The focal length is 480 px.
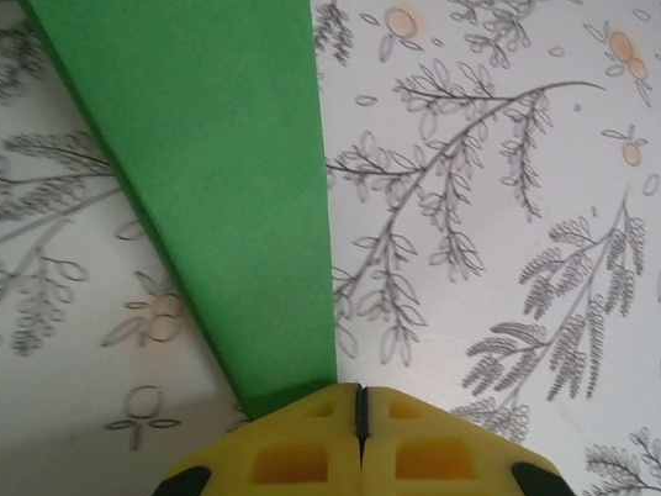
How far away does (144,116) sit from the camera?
88 millimetres

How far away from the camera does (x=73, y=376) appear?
0.267ft

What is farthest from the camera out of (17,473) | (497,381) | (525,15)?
(525,15)

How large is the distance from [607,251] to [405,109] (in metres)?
0.075

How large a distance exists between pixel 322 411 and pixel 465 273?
5.3cm

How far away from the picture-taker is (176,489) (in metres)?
0.060

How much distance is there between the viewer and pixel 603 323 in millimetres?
131

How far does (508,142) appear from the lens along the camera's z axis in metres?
0.132

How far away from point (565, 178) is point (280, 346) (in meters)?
0.099

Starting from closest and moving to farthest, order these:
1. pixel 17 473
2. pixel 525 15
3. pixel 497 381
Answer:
pixel 17 473 → pixel 497 381 → pixel 525 15

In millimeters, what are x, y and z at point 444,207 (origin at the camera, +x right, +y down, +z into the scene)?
(28, -10, 119)

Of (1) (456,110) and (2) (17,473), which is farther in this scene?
(1) (456,110)

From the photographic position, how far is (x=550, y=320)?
0.406 ft

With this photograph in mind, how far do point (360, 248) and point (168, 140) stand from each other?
45 millimetres

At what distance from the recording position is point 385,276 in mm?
108

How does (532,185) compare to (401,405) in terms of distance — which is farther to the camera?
(532,185)

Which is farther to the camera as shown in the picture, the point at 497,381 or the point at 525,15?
the point at 525,15

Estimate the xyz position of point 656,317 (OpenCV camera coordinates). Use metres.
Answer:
(0.099, 0.021, 0.140)

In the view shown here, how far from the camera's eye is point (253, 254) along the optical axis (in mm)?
92

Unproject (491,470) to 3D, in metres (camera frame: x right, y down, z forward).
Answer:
(0.021, 0.029, 0.061)

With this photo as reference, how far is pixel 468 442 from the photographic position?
6.9 cm

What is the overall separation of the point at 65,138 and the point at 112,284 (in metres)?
0.028
